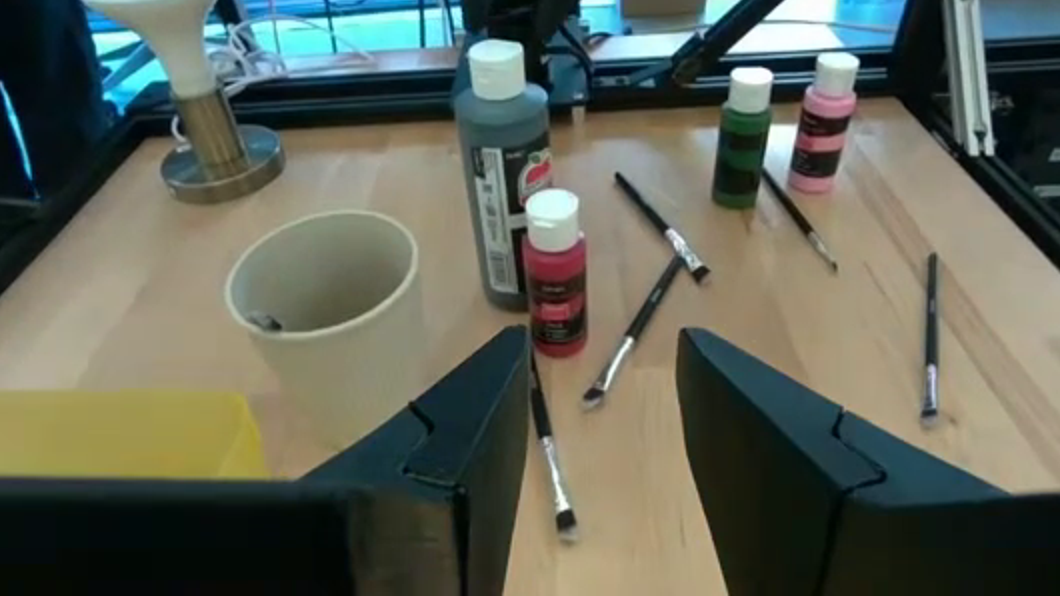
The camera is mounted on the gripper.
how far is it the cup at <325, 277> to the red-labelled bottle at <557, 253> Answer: 11.7cm.
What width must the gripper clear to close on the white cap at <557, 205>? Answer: 2.5cm.
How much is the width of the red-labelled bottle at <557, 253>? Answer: 3.0cm.
